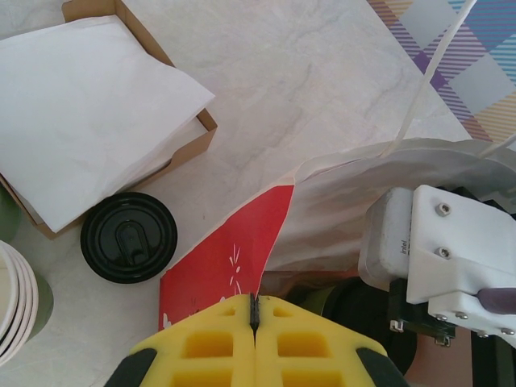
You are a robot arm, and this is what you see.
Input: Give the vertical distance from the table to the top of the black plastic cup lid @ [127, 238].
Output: 1.5 inches.
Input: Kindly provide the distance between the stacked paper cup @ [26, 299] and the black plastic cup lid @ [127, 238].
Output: 5.3 inches.
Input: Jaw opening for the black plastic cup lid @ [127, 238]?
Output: 3.6 inches.
